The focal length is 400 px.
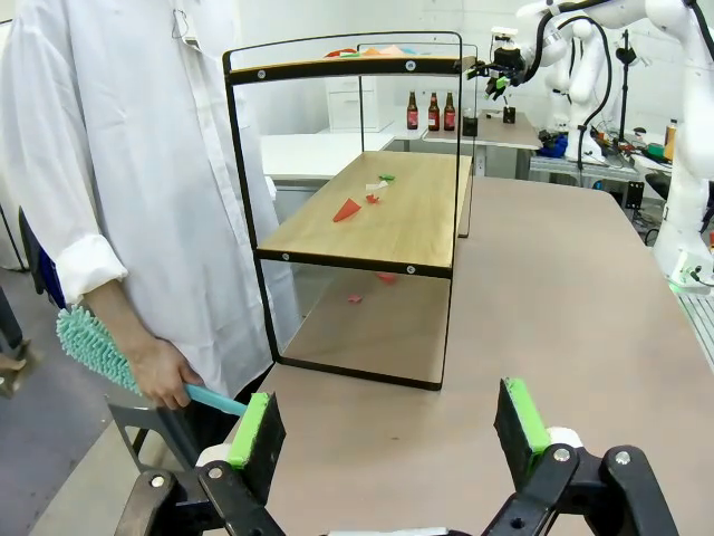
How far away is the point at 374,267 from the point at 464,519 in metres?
0.249

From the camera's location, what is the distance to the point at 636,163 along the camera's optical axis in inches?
67.20

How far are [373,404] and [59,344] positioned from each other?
7.248ft

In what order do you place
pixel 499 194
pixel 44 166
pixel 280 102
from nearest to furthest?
pixel 44 166, pixel 499 194, pixel 280 102

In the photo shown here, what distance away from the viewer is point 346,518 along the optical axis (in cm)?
31.6

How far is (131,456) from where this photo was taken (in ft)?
4.041

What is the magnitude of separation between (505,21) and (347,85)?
1.742m

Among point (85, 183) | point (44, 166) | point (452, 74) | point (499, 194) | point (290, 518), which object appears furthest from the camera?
point (499, 194)

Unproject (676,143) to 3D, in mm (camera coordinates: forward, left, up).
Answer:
(729, -761, 318)

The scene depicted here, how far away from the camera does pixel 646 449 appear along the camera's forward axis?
1.089 feet

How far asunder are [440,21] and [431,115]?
4.763 feet

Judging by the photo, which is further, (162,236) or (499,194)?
(499,194)

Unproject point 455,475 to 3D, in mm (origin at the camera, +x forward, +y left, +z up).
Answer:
(349, -90, -191)

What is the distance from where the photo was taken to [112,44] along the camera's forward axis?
390 millimetres

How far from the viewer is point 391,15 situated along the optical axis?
9.470 ft

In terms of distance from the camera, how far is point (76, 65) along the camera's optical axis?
14.55 inches

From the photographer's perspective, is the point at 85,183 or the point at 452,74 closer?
the point at 452,74

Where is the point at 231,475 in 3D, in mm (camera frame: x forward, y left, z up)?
(91, 33, -51)

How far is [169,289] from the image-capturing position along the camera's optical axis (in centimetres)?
53.9

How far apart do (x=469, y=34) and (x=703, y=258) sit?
2.814m

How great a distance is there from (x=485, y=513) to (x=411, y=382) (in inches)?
7.01

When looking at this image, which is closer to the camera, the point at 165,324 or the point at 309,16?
the point at 165,324

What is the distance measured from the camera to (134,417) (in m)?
1.022
